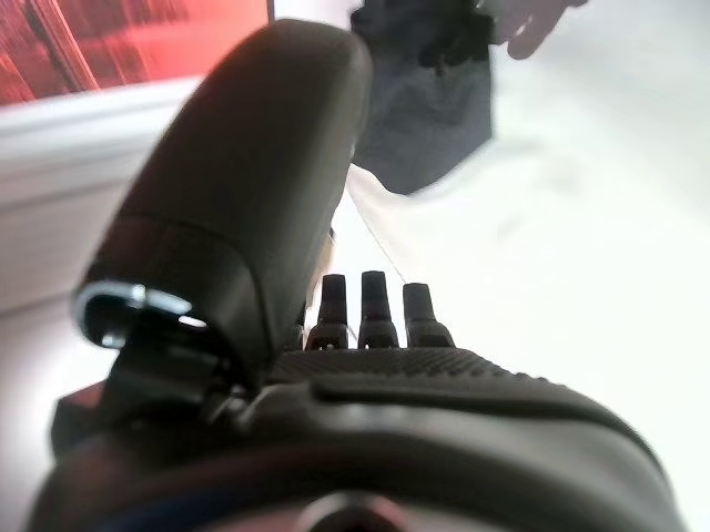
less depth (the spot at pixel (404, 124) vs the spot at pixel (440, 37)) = spot at pixel (440, 37)
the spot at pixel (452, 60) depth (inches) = 14
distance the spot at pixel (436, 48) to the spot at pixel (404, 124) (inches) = 3
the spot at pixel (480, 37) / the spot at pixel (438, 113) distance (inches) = 3
